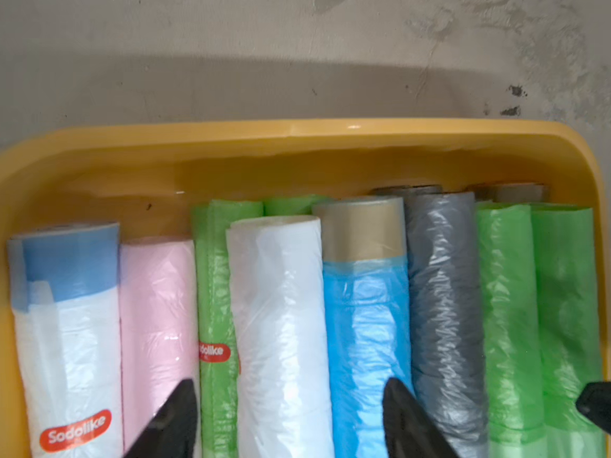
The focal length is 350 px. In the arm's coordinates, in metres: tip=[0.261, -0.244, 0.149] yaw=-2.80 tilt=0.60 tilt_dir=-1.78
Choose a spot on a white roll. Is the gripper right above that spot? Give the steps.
White roll: pixel (278, 350)
Spot straight below the gripper: (245, 324)
Error right in the image ~ 0.012 m
Error up in the image ~ -0.011 m
Image right, in the arm's axes = (cos(yaw), sin(yaw)) = (cos(-2.80), sin(-2.80)) = (-0.942, -0.335)
Image up, in the arm's axes = (-sin(yaw), cos(yaw)) = (0.335, -0.942)
Move = error right * image right + error up * image up = 0.012 * (-0.942, -0.335) + (-0.011) * (0.335, -0.942) = (-0.015, 0.006) m
Goal = tip + move = (0.261, -0.244) + (-0.015, 0.006) = (0.246, -0.238) m
Length of the move = sqrt((-0.015)**2 + 0.006**2) = 0.016 m
Lined up (within 0.02 m)? 0.016 < 0.02, so yes
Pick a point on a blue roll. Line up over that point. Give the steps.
Blue roll: pixel (367, 334)
Spot straight below the gripper: (245, 324)
Error right in the image ~ 0.055 m
Error up in the image ~ -0.009 m
Image right, in the arm's axes = (cos(yaw), sin(yaw)) = (cos(-2.80), sin(-2.80)) = (-0.942, -0.335)
Image up, in the arm's axes = (-sin(yaw), cos(yaw)) = (0.335, -0.942)
Move = error right * image right + error up * image up = 0.055 * (-0.942, -0.335) + (-0.009) * (0.335, -0.942) = (-0.055, -0.010) m
Goal = tip + move = (0.261, -0.244) + (-0.055, -0.010) = (0.206, -0.254) m
Length of the move = sqrt((-0.055)**2 + (-0.010)**2) = 0.056 m
Already lined up (within 0.02 m)? 0.056 >= 0.02, so no
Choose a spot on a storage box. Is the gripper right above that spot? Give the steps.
Storage box: pixel (267, 127)
Spot straight below the gripper: (245, 324)
Error right in the image ~ 0.009 m
Error up in the image ~ 0.080 m
Image right, in the arm's axes = (cos(yaw), sin(yaw)) = (cos(-2.80), sin(-2.80)) = (-0.942, -0.335)
Image up, in the arm's axes = (-sin(yaw), cos(yaw)) = (0.335, -0.942)
Move = error right * image right + error up * image up = 0.009 * (-0.942, -0.335) + 0.080 * (0.335, -0.942) = (0.018, -0.078) m
Goal = tip + move = (0.261, -0.244) + (0.018, -0.078) = (0.279, -0.322) m
Length of the move = sqrt(0.018**2 + (-0.078)**2) = 0.080 m
Lined up (within 0.02 m)? 0.080 >= 0.02, so no
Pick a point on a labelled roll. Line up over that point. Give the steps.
Labelled roll: pixel (65, 350)
Spot straight below the gripper: (245, 324)
Error right in the image ~ -0.072 m
Error up in the image ~ -0.012 m
Image right, in the arm's axes = (cos(yaw), sin(yaw)) = (cos(-2.80), sin(-2.80)) = (-0.942, -0.335)
Image up, in the arm's axes = (-sin(yaw), cos(yaw)) = (0.335, -0.942)
Move = error right * image right + error up * image up = -0.072 * (-0.942, -0.335) + (-0.012) * (0.335, -0.942) = (0.064, 0.035) m
Goal = tip + move = (0.261, -0.244) + (0.064, 0.035) = (0.325, -0.209) m
Length of the move = sqrt(0.064**2 + 0.035**2) = 0.073 m
Already lined up (within 0.02 m)? 0.073 >= 0.02, so no
